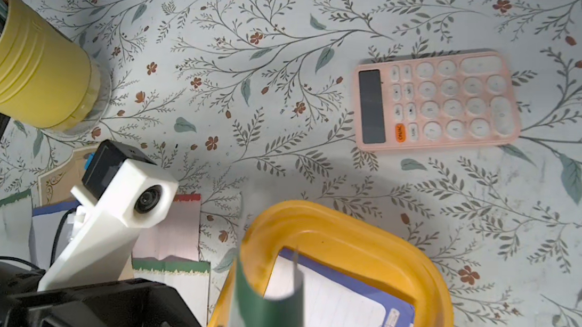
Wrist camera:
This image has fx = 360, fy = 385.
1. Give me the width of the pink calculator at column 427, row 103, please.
0.085 m
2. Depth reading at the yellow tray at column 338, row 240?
0.335 m
